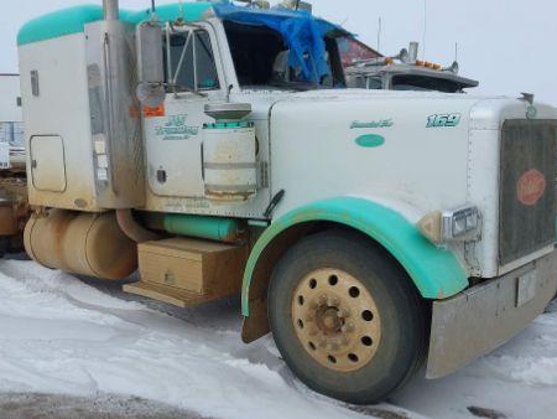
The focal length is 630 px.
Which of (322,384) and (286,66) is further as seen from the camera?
(286,66)

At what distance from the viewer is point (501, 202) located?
12.4 feet

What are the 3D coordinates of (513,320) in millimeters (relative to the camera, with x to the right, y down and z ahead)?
(1511, 715, 4173)

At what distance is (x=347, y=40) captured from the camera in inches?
245

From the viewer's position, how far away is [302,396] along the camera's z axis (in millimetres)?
4016

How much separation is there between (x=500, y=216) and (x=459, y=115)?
2.09ft

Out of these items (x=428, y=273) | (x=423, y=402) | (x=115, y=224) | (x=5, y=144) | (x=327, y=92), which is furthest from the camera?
(x=5, y=144)

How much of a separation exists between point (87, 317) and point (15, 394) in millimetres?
1738

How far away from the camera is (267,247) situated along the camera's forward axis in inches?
172

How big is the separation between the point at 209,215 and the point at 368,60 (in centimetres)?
492

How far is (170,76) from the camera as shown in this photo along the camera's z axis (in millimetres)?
5169

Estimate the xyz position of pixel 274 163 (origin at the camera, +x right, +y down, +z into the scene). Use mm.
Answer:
(-34, -346, 4719)

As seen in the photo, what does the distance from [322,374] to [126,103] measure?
2.92 metres

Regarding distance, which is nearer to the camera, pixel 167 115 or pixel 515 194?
pixel 515 194

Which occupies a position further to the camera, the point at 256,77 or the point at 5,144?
the point at 5,144

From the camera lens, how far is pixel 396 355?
12.1ft

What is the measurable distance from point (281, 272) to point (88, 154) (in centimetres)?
251

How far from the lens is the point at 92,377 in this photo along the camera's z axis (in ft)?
13.6

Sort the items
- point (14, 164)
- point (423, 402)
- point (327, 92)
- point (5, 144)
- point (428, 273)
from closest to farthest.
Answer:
point (428, 273)
point (423, 402)
point (327, 92)
point (14, 164)
point (5, 144)

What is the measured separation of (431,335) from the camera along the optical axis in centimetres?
352

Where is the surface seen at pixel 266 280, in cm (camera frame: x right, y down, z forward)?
(-9, 51, 452)

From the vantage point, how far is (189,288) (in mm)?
5022

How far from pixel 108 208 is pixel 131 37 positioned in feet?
5.04
